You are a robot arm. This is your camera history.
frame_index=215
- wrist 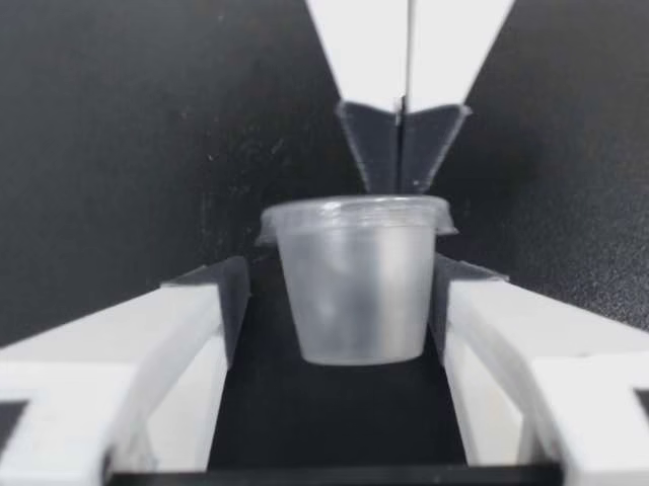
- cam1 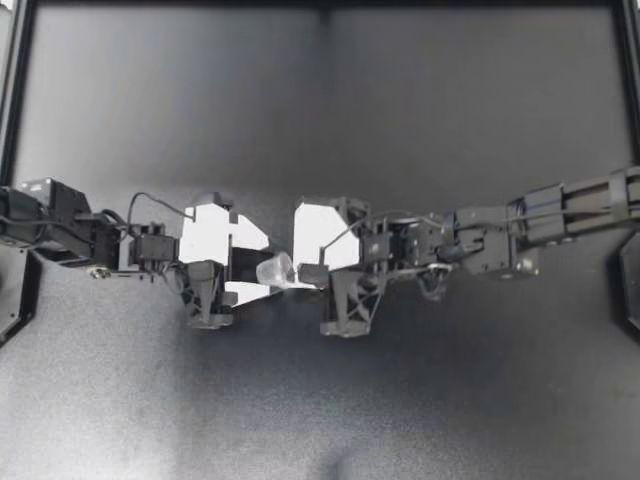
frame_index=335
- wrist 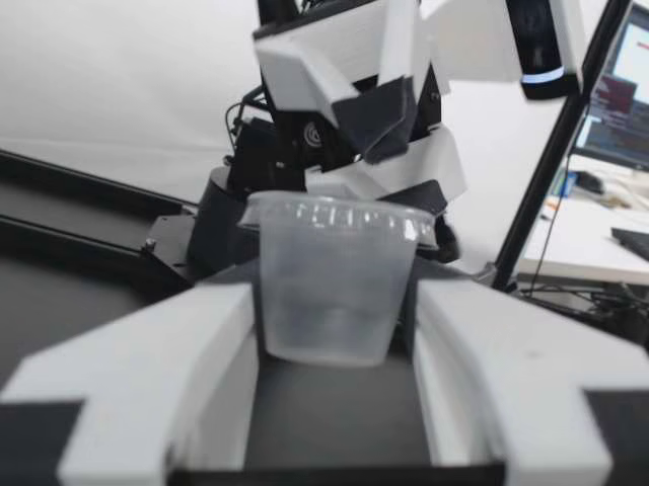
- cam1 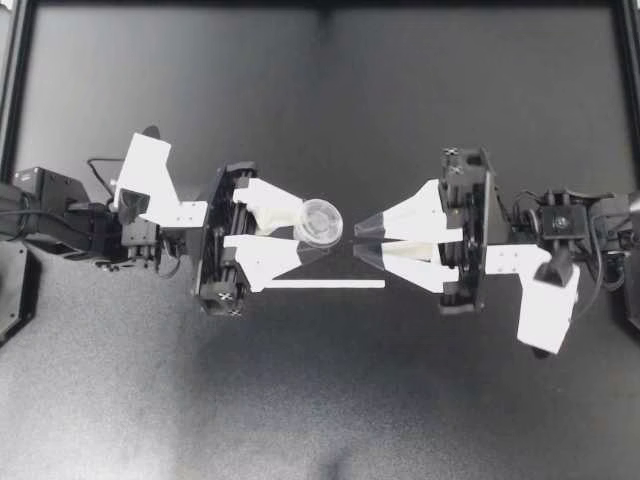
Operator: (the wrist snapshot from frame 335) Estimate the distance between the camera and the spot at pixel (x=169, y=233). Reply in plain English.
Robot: 22.3 inches.
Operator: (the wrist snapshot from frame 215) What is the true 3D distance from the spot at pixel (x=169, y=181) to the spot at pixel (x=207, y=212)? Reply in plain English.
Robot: About 0.6 inches.
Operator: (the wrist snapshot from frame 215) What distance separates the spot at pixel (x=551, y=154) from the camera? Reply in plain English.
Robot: 6.9 inches.
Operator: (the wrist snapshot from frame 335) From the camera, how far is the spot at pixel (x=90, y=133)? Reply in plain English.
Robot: Maybe 31.0 inches.
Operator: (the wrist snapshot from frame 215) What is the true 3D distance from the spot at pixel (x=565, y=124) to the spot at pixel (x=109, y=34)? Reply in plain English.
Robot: My estimate is 5.3 inches.
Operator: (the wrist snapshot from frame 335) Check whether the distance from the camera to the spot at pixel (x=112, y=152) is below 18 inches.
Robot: no
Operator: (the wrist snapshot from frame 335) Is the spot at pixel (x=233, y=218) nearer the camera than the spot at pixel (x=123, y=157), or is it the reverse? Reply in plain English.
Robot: It's the spot at pixel (x=233, y=218).
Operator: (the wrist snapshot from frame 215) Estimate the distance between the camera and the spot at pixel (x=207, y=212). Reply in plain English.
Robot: The spot at pixel (x=207, y=212) sits about 6.7 inches away.
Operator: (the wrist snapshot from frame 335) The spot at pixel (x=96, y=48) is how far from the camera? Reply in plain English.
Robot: Estimated at 29.5 inches.
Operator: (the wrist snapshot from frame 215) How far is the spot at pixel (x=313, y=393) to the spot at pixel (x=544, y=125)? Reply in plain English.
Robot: Roughly 3.8 inches in a straight line.
